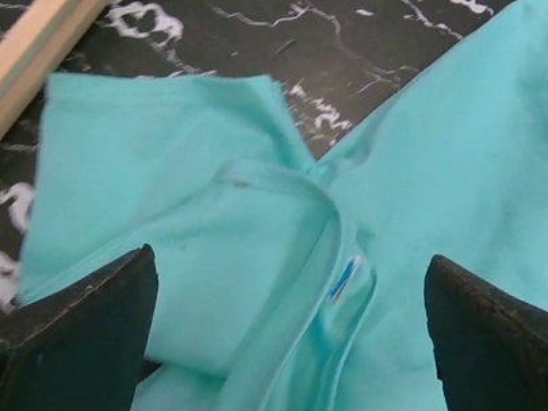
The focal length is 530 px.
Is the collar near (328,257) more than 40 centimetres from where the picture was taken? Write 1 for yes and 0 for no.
0
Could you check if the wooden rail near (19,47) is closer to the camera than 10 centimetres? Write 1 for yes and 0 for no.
0
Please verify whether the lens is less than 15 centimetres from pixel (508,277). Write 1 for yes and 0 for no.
0
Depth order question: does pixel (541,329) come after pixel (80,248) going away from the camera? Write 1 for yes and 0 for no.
0
